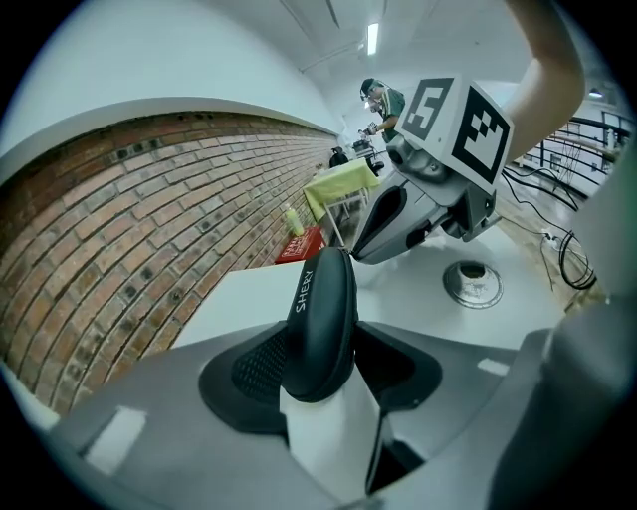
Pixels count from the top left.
From the spot at pixel (228,303), how far is the spot at pixel (363,116)?
(A) 2709 millimeters
(B) 9379 millimeters
(C) 1456 millimeters
(D) 5040 millimeters
=> (D)
What's the camera depth reading for the spot at pixel (236,211)?
(A) 656 millimeters
(B) 154 millimeters
(C) 318 millimeters
=> (A)
Determine whether the spot at pixel (397,158) or the spot at pixel (329,131) is closer to the camera.
(A) the spot at pixel (397,158)
(B) the spot at pixel (329,131)
=> (A)
